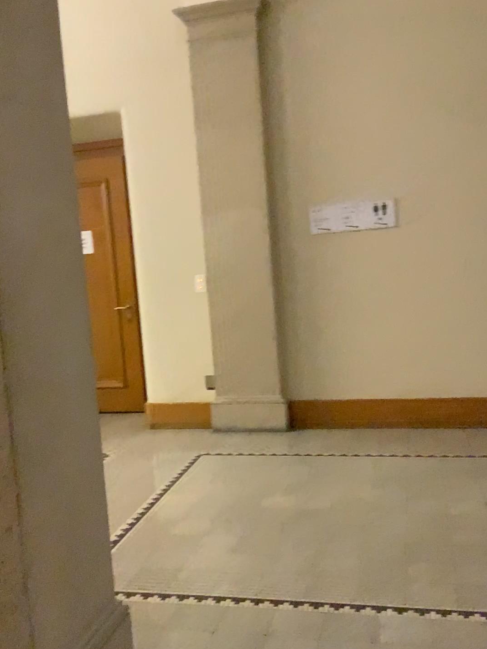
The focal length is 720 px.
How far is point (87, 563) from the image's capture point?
220 centimetres

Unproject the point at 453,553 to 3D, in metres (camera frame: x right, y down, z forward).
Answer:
(0.94, 1.02, 3.29)

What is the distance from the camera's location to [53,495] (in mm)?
2089

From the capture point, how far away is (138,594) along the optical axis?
10.0 ft

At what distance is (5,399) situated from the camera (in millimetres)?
1891

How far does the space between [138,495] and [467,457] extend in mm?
2079

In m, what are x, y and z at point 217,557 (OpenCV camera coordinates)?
(-0.12, 1.09, 3.38)

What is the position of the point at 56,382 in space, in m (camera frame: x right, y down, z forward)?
(-0.56, 0.17, 2.15)

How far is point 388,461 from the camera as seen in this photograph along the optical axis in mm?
4693

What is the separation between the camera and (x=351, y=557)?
130 inches

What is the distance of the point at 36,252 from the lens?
2.07 metres

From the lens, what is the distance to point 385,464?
4625mm

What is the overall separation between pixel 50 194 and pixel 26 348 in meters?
0.49

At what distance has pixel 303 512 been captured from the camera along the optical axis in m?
3.89
